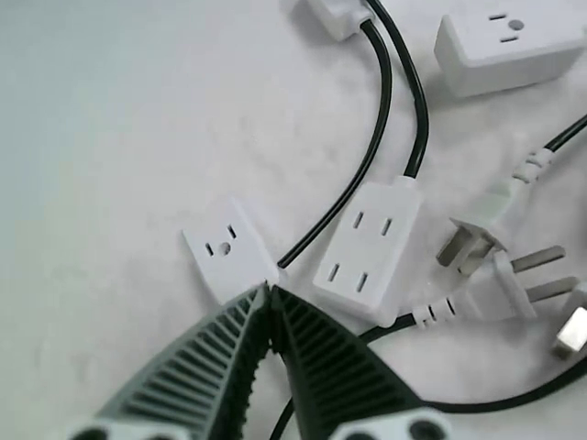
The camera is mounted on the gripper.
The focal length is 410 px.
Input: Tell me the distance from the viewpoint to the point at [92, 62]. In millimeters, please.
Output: Looking through the camera, the point at [92, 62] is about 294 millimeters away.
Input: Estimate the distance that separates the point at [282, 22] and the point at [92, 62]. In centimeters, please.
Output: The vector from the point at [282, 22] to the point at [92, 62] has a length of 15 centimeters.
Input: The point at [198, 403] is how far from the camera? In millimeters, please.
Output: The depth of the point at [198, 403] is 84 millimeters.
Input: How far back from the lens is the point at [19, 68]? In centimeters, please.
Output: The camera sees the point at [19, 68] at a depth of 33 centimeters.
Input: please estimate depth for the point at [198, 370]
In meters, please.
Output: In camera coordinates, the point at [198, 370] has a depth of 0.09 meters.
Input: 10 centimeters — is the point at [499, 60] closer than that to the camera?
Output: No.
